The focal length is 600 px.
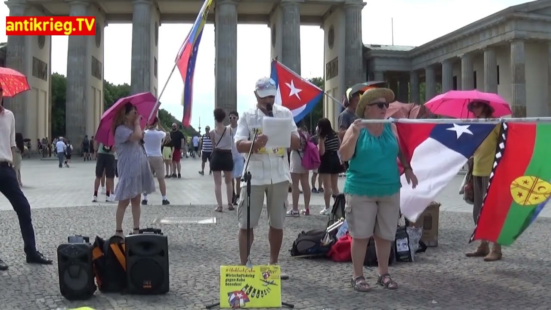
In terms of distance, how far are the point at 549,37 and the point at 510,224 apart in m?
33.4

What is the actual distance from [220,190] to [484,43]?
29.8 meters

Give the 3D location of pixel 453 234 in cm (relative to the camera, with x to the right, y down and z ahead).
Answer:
(264, 117, 883)

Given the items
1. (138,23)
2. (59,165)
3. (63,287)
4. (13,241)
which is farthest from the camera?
(138,23)

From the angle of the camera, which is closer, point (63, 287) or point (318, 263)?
point (63, 287)

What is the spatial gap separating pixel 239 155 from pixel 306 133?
146cm

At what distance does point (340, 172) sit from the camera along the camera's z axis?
35.8 feet

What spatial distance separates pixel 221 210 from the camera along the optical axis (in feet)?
37.4

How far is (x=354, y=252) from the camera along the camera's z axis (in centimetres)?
551

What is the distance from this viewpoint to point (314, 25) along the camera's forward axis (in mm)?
55312

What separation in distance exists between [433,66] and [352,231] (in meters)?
42.9

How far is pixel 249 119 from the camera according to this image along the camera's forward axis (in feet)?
18.6

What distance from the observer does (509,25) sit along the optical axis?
111 feet

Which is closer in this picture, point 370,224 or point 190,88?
point 370,224

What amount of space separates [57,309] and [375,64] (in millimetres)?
46487

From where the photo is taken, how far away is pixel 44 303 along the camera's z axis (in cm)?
505

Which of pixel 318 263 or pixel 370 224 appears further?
pixel 318 263

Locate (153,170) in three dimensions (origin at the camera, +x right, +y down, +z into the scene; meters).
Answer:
(-2.72, 0.35, 13.30)

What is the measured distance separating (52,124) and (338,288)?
70.4 metres

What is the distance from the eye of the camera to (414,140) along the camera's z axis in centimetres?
585

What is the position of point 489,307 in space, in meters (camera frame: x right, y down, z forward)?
(1.79, 1.27, 5.00)

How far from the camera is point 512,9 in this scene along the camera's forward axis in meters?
33.6

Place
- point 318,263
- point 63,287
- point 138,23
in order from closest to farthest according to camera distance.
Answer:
point 63,287, point 318,263, point 138,23
